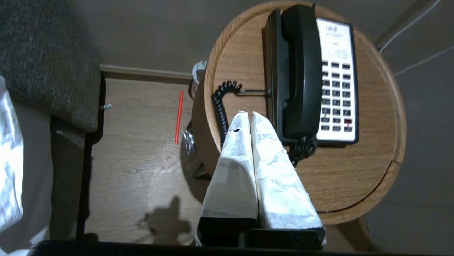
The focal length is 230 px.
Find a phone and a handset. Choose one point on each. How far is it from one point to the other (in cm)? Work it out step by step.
Phone: at (308, 41), depth ≈ 34.6 cm
Handset: at (300, 29), depth ≈ 35.2 cm
Difference across the image ≈ 2.3 cm
Depth difference = 35.2 − 34.6 = 0.6 cm
Distance = √(difference across the image² + depth difference²) = √(2.3² + 0.6²) = 2.4 cm
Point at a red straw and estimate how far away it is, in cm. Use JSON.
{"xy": [182, 92], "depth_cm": 99.1}
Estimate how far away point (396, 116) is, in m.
0.462
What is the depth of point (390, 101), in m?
0.465
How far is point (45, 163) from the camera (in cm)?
47.1
